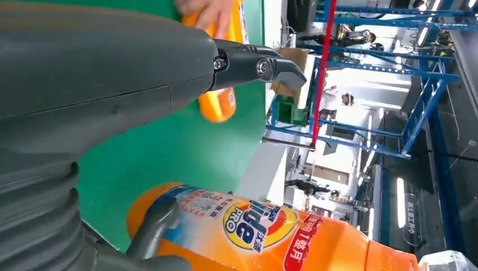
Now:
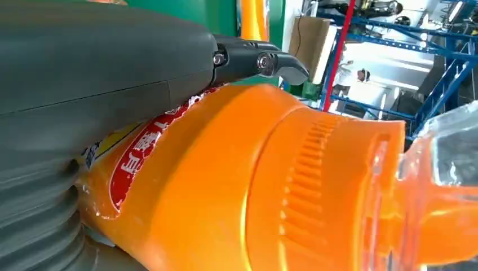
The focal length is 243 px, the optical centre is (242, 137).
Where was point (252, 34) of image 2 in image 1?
hidden
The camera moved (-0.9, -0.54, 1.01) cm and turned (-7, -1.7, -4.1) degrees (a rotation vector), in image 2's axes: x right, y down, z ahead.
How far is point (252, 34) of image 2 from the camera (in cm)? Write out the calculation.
Match in image 1: hidden, so can't triangulate
Depth by eye ≈ 54.2 cm
